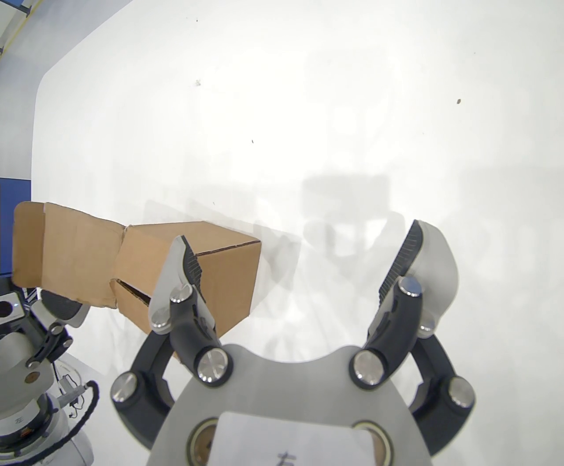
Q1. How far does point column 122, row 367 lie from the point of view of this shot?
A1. Its depth is about 29.4 centimetres.

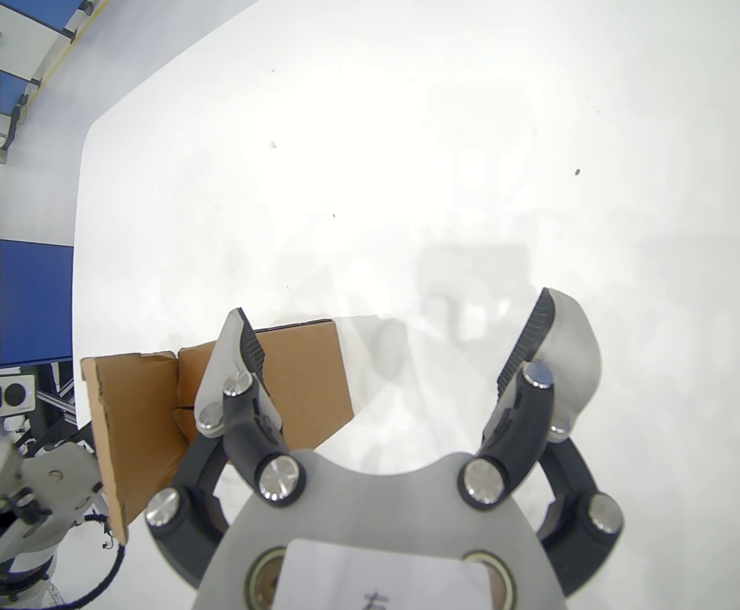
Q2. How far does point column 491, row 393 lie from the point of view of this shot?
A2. Its depth is about 17.7 centimetres.

